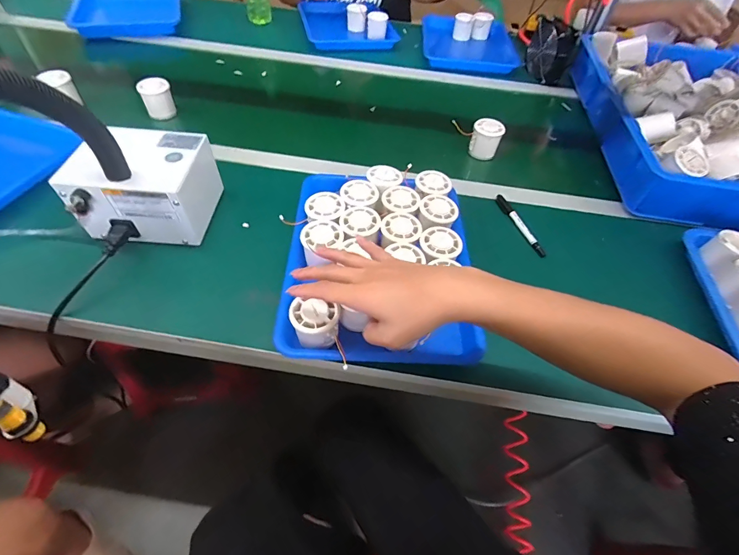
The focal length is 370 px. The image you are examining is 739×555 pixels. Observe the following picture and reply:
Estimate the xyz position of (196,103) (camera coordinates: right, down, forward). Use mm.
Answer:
(-387, -389, 830)

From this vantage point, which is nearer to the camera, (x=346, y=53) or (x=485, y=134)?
(x=485, y=134)

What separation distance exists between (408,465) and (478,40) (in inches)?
46.73

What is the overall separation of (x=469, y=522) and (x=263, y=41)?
1.314 meters

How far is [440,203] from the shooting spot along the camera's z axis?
0.547m

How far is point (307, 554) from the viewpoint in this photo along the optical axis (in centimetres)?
51.6

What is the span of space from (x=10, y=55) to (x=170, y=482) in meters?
1.295

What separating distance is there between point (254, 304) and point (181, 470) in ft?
2.718

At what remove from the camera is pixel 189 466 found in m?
1.091

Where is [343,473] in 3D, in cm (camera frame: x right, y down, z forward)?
(-3.8, 28.7, 54.4)

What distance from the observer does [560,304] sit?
0.328 meters

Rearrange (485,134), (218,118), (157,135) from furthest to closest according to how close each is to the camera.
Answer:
(218,118)
(485,134)
(157,135)

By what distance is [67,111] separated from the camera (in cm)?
38.8

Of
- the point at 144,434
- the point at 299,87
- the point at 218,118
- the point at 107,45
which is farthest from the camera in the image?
the point at 299,87

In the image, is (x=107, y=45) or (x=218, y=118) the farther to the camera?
(x=107, y=45)

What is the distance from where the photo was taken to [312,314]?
41.9cm

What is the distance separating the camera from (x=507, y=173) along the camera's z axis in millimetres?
1238

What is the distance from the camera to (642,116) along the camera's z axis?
27.00 inches

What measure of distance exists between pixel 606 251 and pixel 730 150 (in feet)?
0.762

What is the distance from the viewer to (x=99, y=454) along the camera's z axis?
41.72 inches

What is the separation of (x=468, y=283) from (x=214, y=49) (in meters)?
0.947

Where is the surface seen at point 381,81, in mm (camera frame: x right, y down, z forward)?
(40, -662, 1254)

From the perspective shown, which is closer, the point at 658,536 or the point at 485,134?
the point at 485,134
